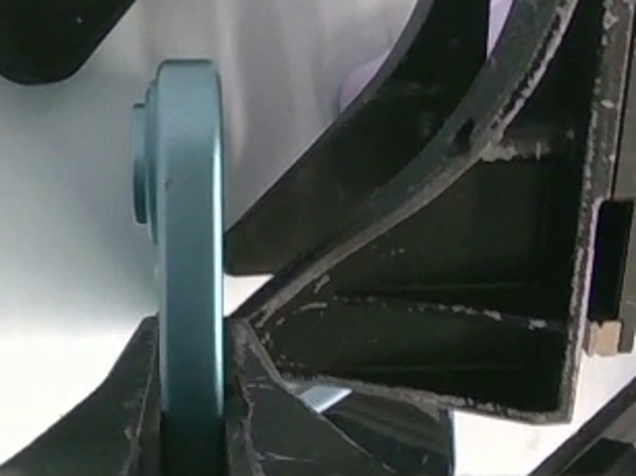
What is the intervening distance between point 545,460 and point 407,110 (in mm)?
266

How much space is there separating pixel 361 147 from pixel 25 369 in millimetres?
112

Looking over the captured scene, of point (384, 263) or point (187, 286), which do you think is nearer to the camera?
point (187, 286)

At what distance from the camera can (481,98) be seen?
0.168 m

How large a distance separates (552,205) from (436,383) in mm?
48

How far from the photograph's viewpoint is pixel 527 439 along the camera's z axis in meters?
0.412

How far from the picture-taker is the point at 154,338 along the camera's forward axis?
0.127 meters

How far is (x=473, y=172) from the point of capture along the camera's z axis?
0.575ft

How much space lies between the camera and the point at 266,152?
0.261 metres

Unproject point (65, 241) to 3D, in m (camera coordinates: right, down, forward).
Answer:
(-0.067, 0.001, 0.207)

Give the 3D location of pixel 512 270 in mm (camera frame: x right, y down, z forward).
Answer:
(42, 7, 186)

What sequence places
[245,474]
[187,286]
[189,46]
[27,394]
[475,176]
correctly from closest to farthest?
[245,474] → [187,286] → [475,176] → [27,394] → [189,46]

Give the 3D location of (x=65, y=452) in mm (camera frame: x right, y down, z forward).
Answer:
(-26, 23, 82)

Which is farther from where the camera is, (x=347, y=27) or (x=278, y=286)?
(x=347, y=27)

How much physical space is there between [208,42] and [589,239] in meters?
0.125

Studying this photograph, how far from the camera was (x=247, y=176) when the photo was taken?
255mm

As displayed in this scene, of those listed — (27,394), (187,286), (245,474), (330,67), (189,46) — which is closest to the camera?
(245,474)

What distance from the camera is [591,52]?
0.155m

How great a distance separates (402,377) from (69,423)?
113mm

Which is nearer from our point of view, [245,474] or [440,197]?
[245,474]

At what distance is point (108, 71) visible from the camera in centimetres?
21.3

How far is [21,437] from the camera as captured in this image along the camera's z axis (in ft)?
0.664

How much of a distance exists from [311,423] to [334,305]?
0.093m
